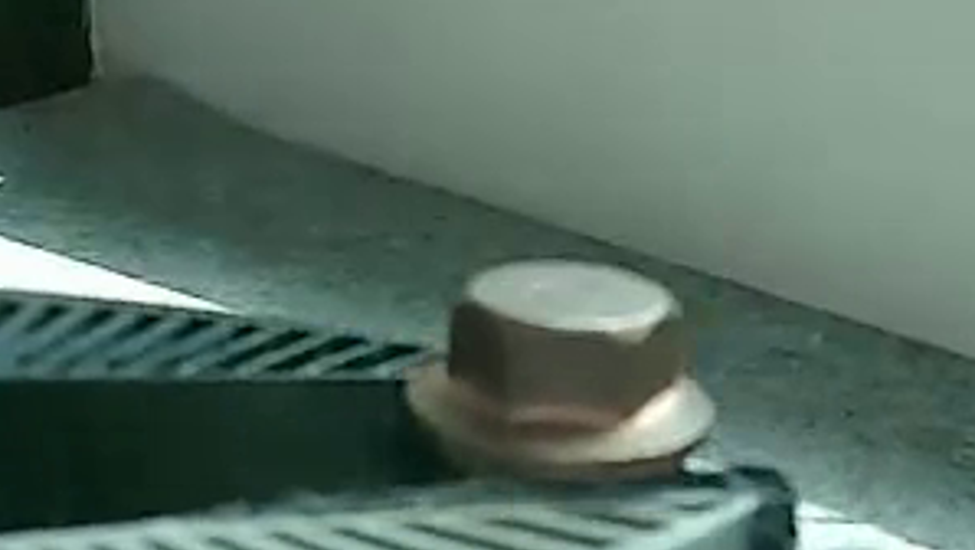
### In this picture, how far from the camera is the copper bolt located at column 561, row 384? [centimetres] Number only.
10.3

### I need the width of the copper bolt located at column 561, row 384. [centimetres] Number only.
2.0

